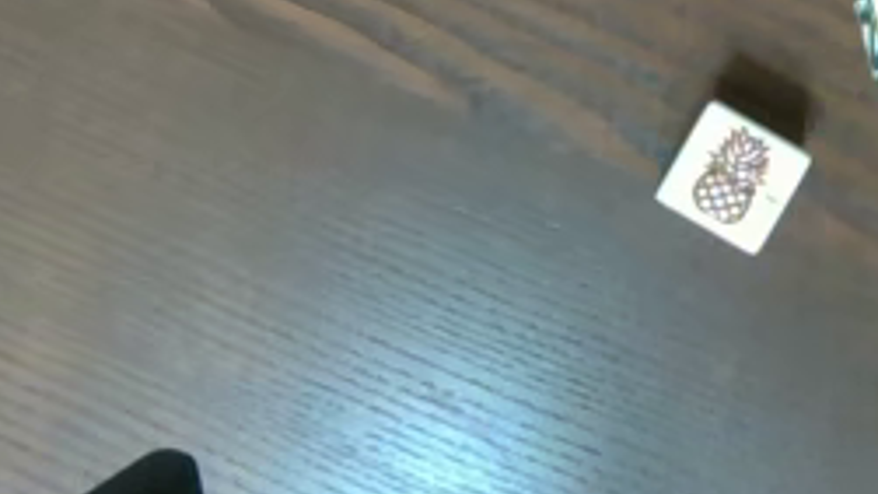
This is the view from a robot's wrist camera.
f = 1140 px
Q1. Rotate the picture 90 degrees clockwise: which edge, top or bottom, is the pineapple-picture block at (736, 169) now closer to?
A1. bottom

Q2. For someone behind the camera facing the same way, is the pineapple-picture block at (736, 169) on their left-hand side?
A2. no

